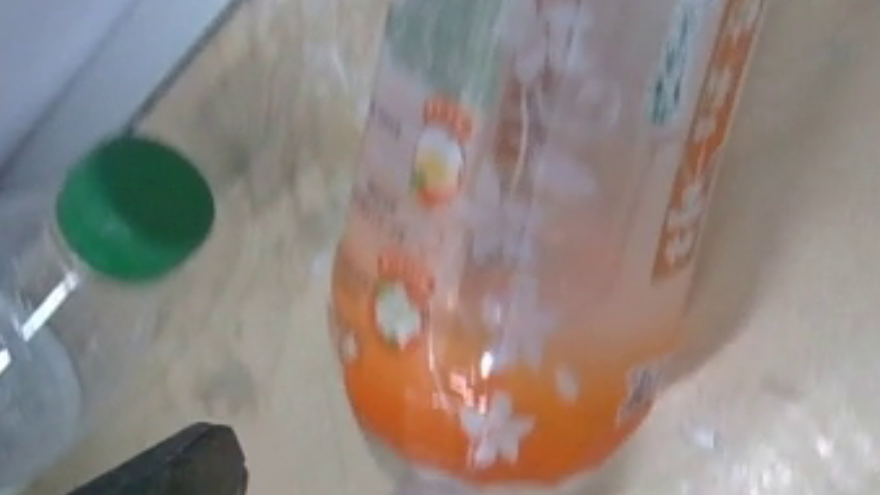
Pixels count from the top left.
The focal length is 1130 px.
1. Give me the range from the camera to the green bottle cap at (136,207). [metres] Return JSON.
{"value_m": 0.242}
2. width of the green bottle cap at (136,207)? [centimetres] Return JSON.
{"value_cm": 3.1}
